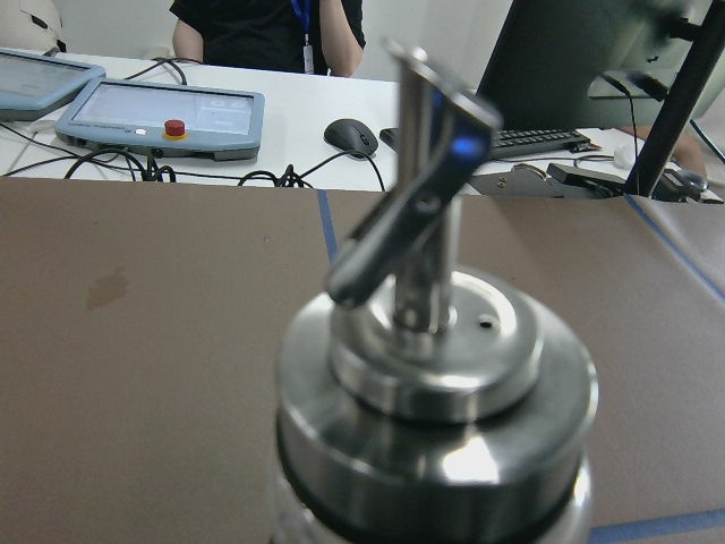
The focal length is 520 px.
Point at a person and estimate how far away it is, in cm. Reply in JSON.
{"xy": [267, 27], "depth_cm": 148.5}
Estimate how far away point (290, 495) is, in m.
0.158
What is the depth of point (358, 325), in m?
0.156
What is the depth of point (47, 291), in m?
0.403
